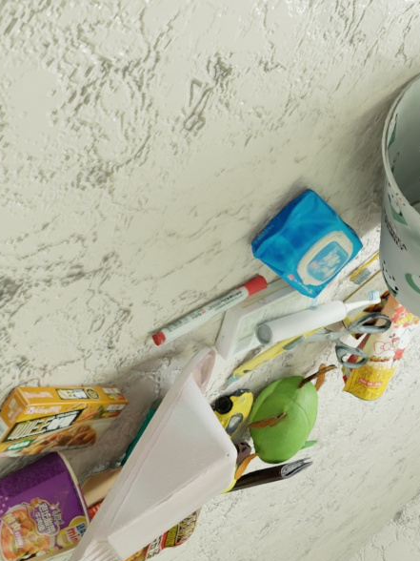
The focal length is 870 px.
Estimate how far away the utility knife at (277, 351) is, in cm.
113.0
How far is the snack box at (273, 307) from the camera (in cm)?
104.3
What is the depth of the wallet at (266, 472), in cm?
132.9
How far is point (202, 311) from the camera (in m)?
0.935
